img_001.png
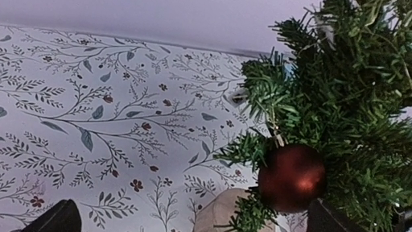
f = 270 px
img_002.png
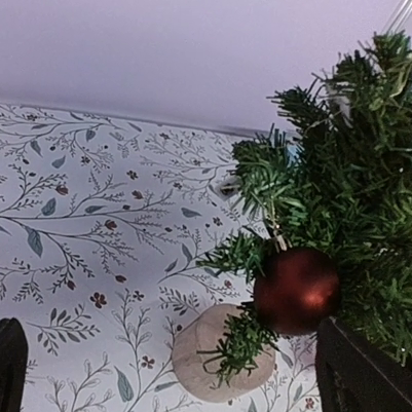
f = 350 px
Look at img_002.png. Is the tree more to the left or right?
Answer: Right.
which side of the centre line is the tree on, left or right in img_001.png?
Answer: Right.
